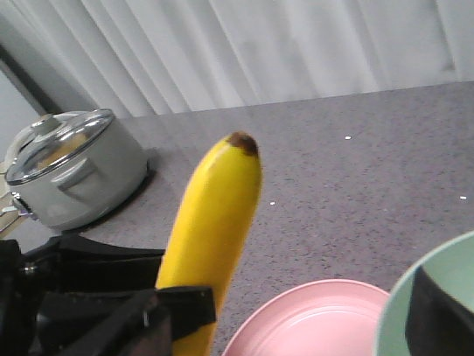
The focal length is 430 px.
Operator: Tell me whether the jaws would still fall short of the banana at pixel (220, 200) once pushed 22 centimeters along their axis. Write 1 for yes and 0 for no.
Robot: 0
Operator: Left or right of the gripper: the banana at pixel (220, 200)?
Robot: left
